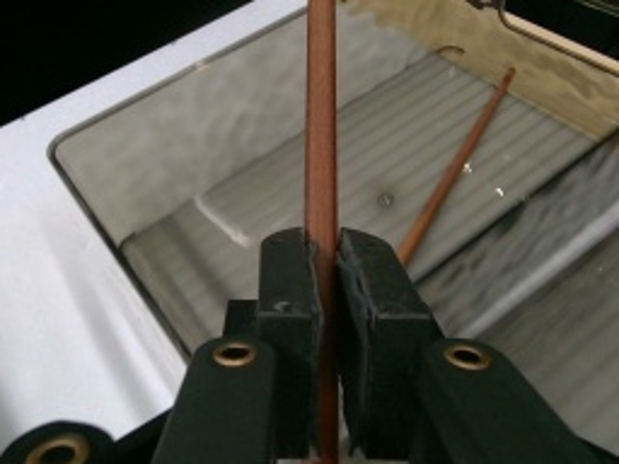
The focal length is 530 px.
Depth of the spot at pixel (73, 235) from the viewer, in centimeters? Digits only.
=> 29
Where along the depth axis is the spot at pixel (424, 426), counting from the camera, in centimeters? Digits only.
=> 7
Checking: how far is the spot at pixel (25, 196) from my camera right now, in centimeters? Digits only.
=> 31
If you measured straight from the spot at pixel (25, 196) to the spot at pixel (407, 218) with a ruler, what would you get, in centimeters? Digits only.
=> 23
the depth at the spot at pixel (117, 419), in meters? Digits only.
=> 0.22
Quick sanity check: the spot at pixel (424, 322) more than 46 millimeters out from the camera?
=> yes
